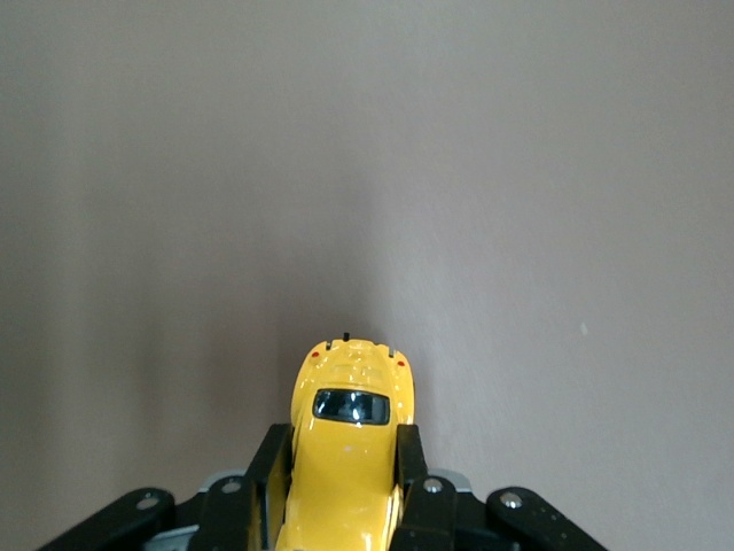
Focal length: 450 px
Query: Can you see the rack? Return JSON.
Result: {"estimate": false}
